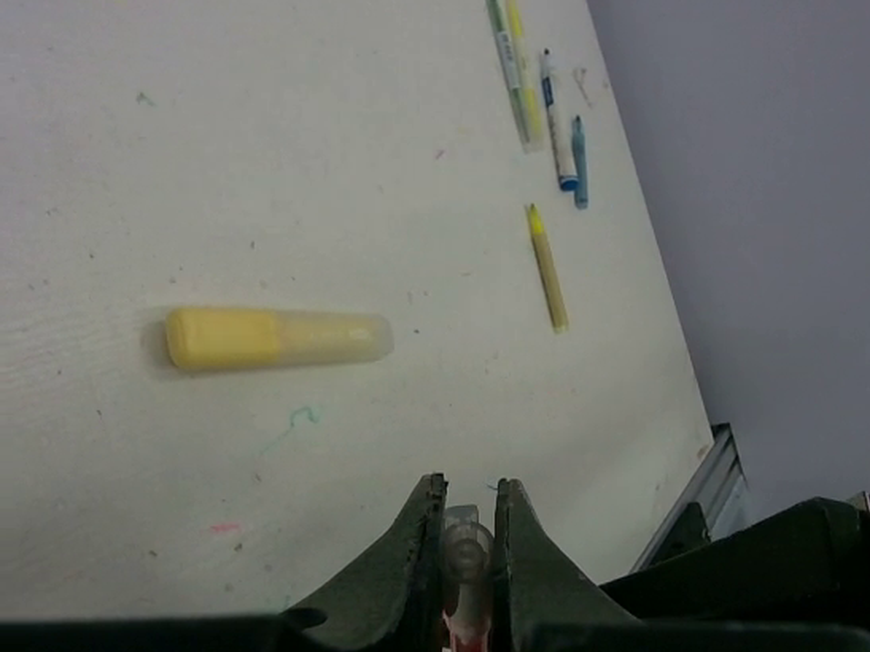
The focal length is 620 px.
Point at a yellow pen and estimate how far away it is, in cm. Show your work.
Position in the image: (279, 337)
Opposite edges: (277, 310), (277, 368)
Size in pixels = 368 - 310 = 58 px
Real size ~ 2.5 cm
Depth = focal length * real size / size in pixels = 620 * 2.5 / 58 = 26.7 cm
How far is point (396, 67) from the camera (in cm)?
39.5
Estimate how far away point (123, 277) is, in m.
0.233
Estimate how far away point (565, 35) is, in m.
0.633
